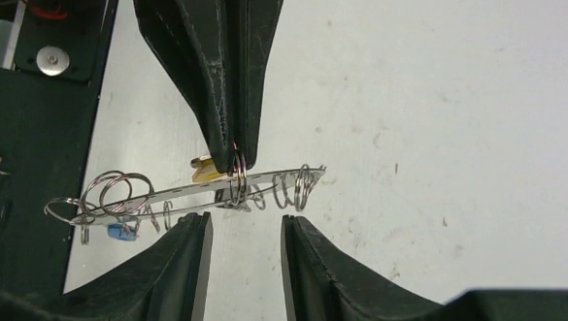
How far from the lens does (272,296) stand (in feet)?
1.440

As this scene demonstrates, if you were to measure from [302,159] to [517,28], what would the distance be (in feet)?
1.341

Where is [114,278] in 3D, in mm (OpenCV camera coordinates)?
(-36, 25, 86)

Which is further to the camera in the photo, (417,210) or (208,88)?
(417,210)

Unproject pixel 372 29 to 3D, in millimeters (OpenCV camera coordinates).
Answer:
(111, -166, 548)

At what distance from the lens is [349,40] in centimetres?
53.3

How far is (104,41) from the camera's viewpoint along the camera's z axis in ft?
1.384

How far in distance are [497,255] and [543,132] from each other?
20.1 centimetres

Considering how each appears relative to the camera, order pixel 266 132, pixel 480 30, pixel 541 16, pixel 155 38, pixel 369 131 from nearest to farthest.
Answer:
pixel 155 38 → pixel 266 132 → pixel 369 131 → pixel 480 30 → pixel 541 16

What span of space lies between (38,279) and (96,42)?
0.235 meters

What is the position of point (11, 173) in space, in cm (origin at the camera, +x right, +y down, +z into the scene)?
(-25.0, 1.1, 36.7)

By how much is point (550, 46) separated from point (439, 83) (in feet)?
0.742

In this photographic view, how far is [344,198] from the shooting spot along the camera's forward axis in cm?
49.0

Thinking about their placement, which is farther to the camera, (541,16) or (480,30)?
(541,16)

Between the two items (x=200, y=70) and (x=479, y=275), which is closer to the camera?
(x=200, y=70)

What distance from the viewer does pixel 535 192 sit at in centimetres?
60.0

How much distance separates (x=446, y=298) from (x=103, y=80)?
1.517ft

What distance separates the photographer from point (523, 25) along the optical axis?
0.649 m

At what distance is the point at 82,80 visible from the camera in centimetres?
40.2

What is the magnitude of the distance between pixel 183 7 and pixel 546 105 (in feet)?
2.135

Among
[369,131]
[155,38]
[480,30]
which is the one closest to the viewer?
[155,38]

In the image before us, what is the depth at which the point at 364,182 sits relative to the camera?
0.504 meters

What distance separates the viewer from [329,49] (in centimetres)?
51.9
